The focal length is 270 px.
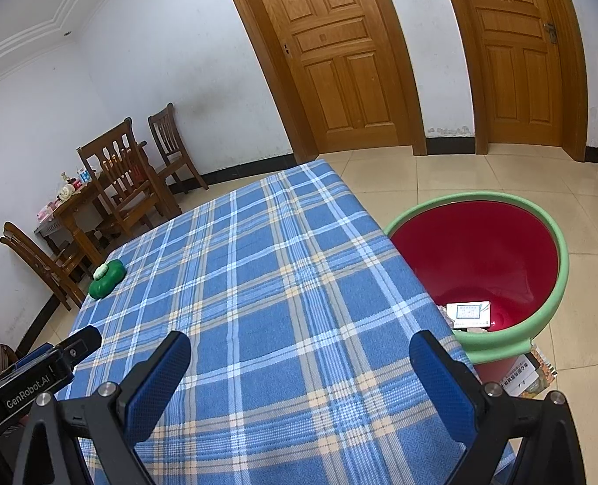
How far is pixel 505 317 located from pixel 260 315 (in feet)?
1.426

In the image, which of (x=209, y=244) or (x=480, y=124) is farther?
(x=480, y=124)

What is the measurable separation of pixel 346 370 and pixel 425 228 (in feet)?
0.891

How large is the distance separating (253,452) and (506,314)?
1.527 ft

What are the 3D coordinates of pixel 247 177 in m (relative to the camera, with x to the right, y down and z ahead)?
(-0.454, -0.580, 2.299)

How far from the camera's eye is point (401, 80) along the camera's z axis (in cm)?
135.9

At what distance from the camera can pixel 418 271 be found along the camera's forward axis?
0.403 m

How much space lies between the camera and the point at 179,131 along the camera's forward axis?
7.176ft

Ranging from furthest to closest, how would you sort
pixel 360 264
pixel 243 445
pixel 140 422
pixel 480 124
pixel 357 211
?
pixel 480 124, pixel 357 211, pixel 360 264, pixel 243 445, pixel 140 422

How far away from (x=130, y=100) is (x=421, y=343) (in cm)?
301.6

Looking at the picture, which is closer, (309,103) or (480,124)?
(480,124)

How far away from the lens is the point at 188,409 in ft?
0.616

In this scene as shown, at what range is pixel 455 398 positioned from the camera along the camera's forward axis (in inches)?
2.50

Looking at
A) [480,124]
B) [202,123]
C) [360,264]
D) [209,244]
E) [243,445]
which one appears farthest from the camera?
[202,123]

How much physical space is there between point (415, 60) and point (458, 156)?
2.240 ft

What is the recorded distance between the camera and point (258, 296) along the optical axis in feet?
0.903

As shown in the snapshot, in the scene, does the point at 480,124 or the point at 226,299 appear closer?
the point at 226,299

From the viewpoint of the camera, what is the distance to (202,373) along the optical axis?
21.7 cm

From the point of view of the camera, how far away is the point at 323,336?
0.210 metres

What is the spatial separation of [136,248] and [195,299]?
31.1cm

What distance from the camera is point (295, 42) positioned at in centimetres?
157.3

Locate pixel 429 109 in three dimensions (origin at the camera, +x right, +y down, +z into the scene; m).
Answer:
(0.827, -0.859, 1.413)

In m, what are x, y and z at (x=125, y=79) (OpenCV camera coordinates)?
(-1.717, -1.657, 1.882)
